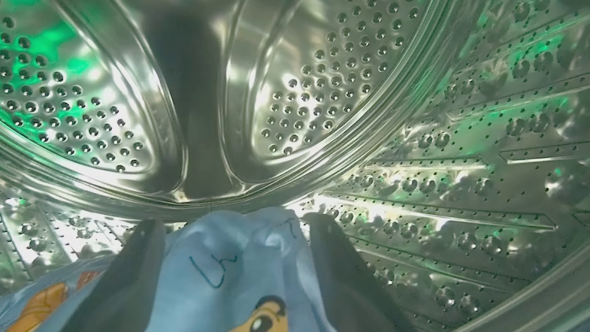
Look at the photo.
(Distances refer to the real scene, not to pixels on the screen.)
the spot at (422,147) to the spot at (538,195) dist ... 110 millimetres
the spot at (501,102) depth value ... 293 millimetres
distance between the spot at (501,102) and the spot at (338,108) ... 139 millimetres
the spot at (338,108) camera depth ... 374 millimetres
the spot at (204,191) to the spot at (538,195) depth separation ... 143 millimetres
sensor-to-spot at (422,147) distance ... 342 millimetres
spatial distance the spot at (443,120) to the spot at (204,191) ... 243 millimetres
